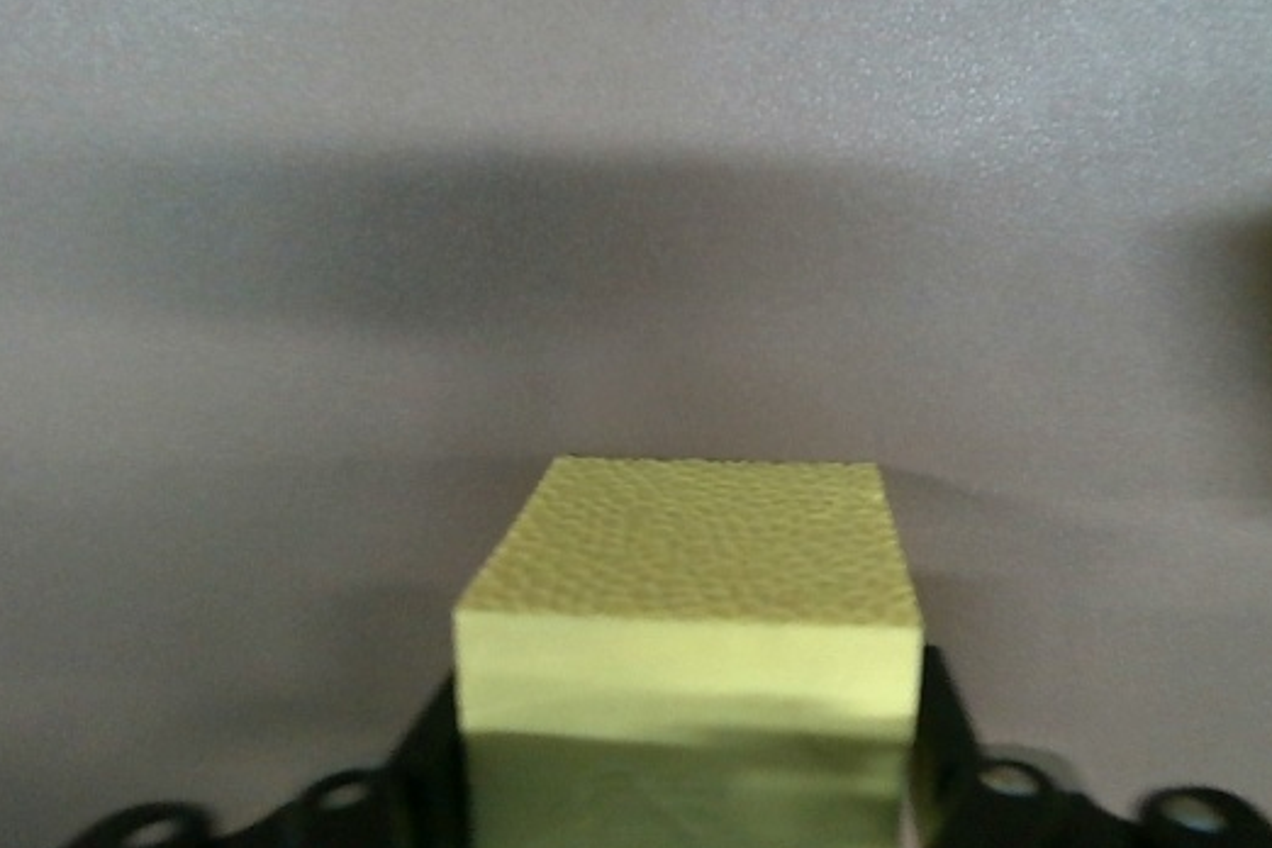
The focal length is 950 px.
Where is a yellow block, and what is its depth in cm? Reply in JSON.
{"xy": [693, 632], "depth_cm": 11.7}
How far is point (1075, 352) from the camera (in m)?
0.17
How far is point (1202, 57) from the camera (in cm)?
15.6
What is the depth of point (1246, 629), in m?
0.18
